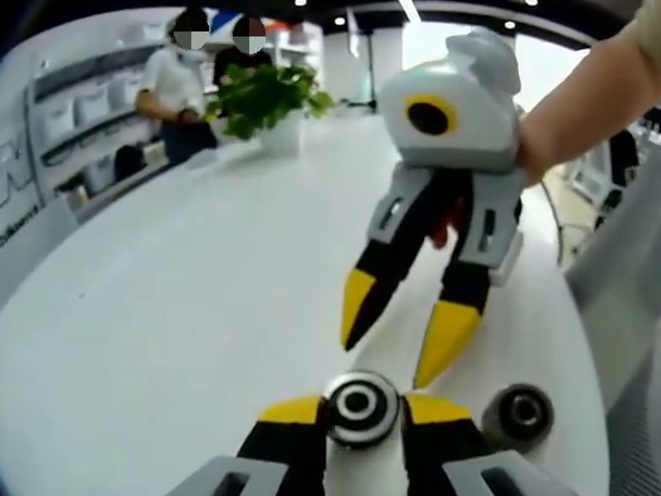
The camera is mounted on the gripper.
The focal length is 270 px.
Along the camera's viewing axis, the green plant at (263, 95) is 24.1 in out.
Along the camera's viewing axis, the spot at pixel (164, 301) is 9.5 in out.
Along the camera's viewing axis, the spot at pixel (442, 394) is 5.2 in out.
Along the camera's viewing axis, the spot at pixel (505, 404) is 4.0 in out.
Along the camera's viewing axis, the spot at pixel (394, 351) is 6.5 in out.
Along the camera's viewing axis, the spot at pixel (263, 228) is 13.5 in out.
